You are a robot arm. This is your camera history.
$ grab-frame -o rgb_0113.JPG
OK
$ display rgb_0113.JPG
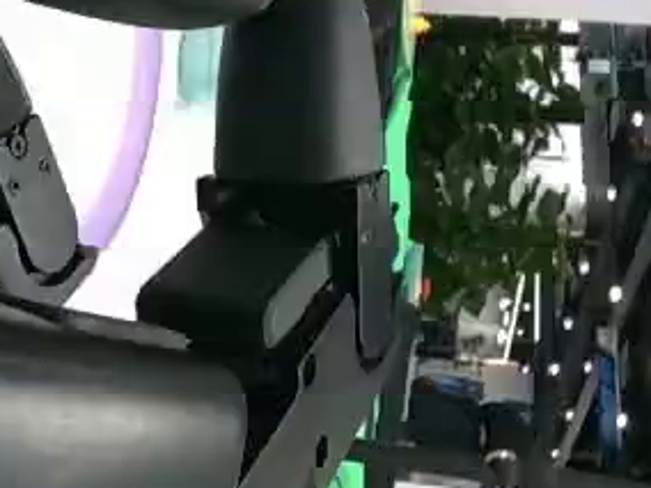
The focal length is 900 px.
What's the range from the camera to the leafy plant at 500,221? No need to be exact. Roughly 4.6 meters.
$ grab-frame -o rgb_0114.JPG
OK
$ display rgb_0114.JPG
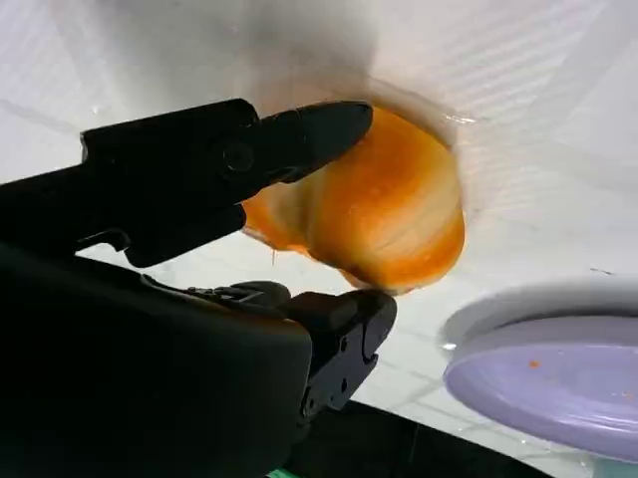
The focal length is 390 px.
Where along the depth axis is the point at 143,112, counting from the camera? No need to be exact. Roughly 0.2 meters.
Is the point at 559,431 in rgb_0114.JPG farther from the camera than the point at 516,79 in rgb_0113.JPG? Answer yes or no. No.
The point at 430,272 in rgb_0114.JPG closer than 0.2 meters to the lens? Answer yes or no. Yes.
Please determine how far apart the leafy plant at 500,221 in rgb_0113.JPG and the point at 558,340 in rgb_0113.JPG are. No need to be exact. Roughly 1.3 meters.
